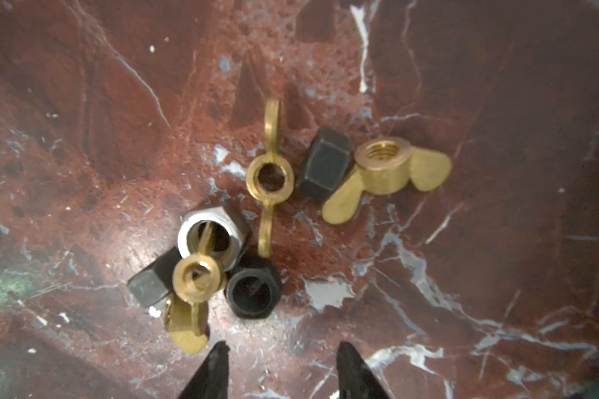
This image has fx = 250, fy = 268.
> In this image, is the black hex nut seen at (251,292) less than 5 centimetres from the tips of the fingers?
Yes
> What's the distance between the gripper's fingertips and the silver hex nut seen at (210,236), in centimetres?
~5.1 centimetres
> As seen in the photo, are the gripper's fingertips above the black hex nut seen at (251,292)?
No
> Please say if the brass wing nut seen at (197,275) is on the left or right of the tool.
Left
